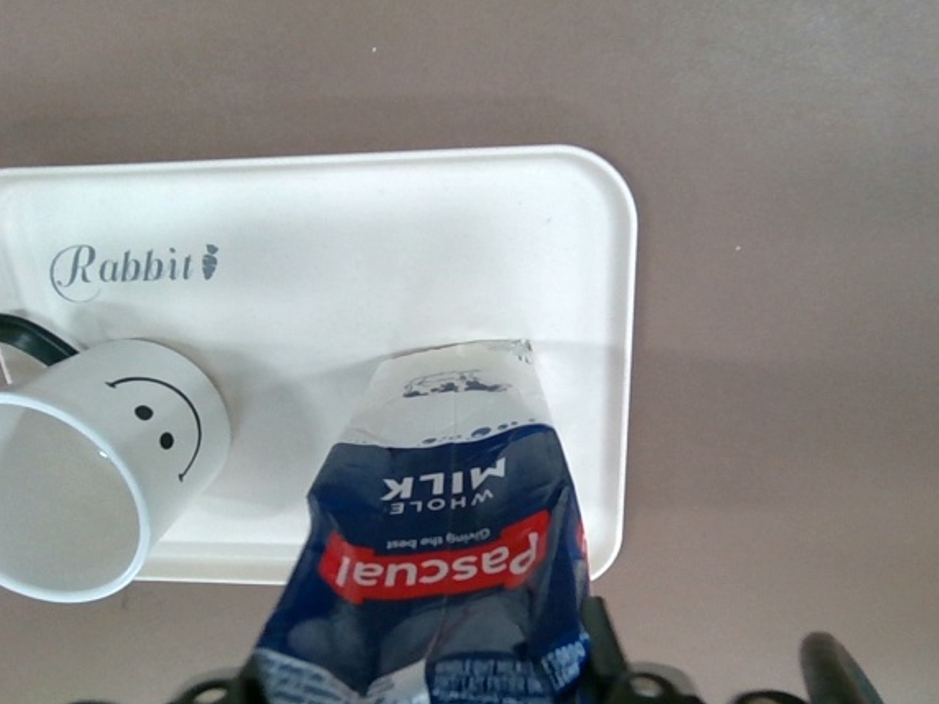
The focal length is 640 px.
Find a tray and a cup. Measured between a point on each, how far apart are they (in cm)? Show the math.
Tray: at (288, 273), depth ≈ 29.1 cm
Cup: at (76, 529), depth ≈ 27.5 cm
Difference in the image plane ≈ 14.4 cm
Depth difference = 29.1 - 27.5 = 1.6 cm
Distance = √(difference in the image plane² + depth difference²) = √(14.4² + 1.6²) = 14.5 cm
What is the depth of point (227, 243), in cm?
28.8
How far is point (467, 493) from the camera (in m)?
0.157
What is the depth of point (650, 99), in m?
0.256
